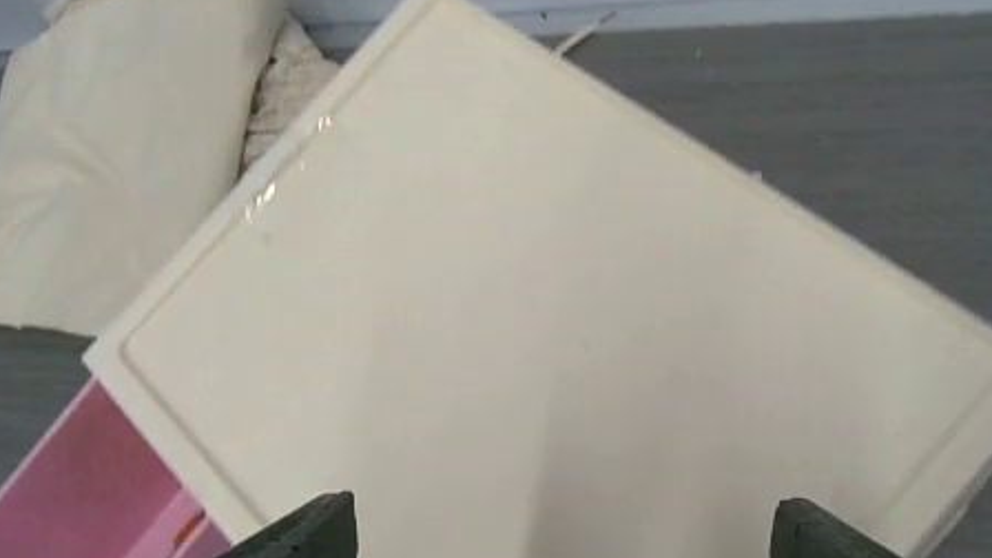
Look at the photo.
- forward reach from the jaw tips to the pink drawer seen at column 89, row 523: 9.1 centimetres
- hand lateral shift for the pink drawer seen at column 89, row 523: 17.7 centimetres to the left
